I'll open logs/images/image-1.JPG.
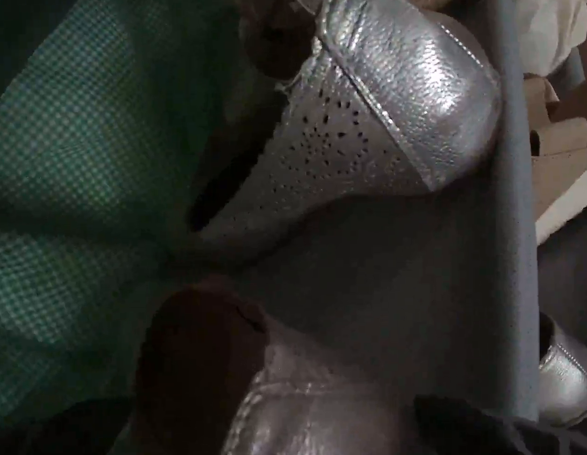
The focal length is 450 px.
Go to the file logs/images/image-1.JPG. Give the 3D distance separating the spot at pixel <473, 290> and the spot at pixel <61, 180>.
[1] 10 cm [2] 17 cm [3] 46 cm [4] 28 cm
4
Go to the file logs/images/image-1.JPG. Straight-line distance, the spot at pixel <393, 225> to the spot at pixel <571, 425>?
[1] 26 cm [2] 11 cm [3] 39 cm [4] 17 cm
4
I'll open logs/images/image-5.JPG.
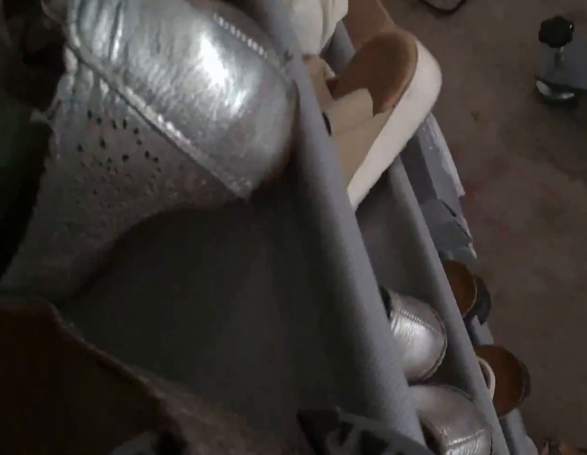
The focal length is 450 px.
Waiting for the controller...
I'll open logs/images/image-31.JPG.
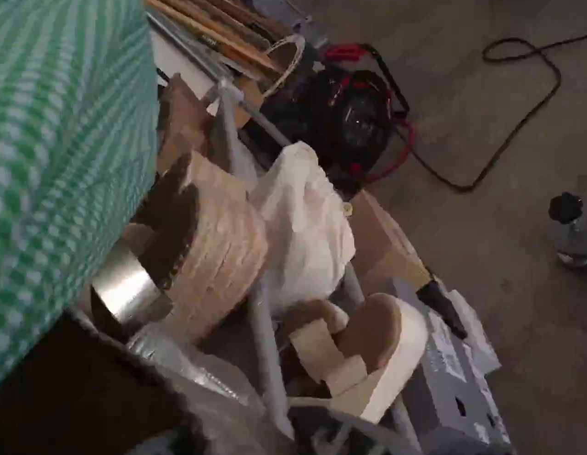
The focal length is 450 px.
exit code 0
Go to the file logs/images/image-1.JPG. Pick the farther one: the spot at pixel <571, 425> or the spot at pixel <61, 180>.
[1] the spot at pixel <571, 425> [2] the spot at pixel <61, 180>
2
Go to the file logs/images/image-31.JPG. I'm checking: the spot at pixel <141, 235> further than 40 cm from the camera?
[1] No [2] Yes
1
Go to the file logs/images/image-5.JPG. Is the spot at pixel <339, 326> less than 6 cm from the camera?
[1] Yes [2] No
2
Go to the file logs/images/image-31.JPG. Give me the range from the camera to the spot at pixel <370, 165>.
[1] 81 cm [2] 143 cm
2
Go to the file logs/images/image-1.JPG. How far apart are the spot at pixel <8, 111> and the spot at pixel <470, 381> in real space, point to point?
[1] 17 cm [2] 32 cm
2
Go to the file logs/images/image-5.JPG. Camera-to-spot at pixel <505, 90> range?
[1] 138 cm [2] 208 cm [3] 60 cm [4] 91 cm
4
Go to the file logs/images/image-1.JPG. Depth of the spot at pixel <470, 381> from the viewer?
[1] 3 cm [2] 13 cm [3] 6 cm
2
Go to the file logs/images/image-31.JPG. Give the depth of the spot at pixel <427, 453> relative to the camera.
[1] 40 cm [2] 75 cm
1
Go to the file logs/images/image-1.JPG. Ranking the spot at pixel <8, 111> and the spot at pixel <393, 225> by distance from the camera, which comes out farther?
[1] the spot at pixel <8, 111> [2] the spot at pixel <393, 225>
1
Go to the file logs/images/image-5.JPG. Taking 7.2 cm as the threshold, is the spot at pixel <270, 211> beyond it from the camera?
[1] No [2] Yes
2
